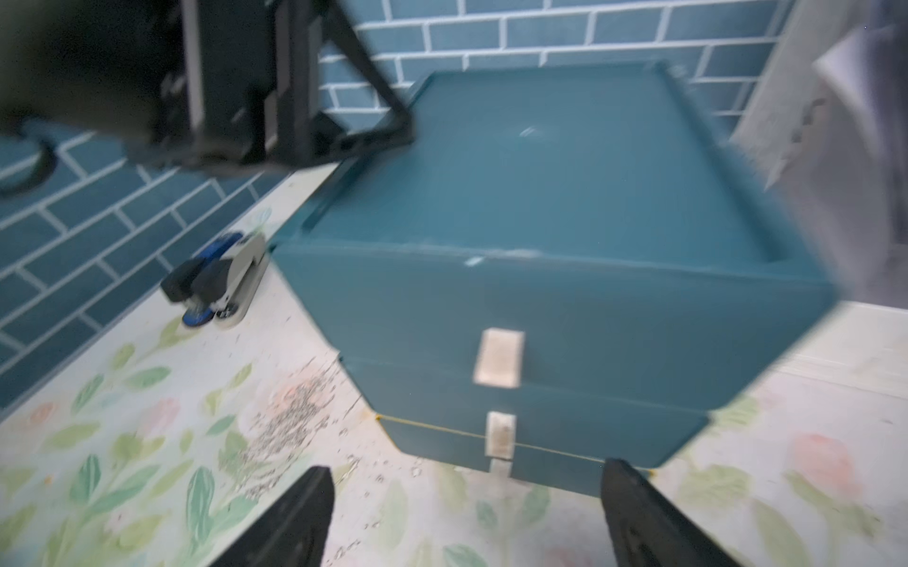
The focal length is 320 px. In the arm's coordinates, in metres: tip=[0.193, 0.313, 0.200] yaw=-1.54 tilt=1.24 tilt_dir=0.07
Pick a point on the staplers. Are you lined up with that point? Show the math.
Staplers: pixel (216, 285)
Where the gripper would land if lowered straight down: (489, 561)
Offset right in the picture ≈ -0.319 m
Offset up in the picture ≈ 0.248 m
Picture right, in the arm's axes = (cos(yaw), sin(yaw)) = (cos(-1.54), sin(-1.54)) = (0.031, -1.000)
Picture up, in the arm's axes = (-sin(yaw), cos(yaw)) = (1.000, 0.031)
Move = offset right × picture right + offset up × picture up = -0.319 × (0.031, -1.000) + 0.248 × (1.000, 0.031) = (0.238, 0.327) m
Goal = tip + move = (0.193, 0.313) + (0.238, 0.327) = (0.431, 0.640) m
Distance to move = √(0.238² + 0.327²) = 0.404 m
Lined up (within 0.02 m)? 0.404 ≥ 0.02, so no
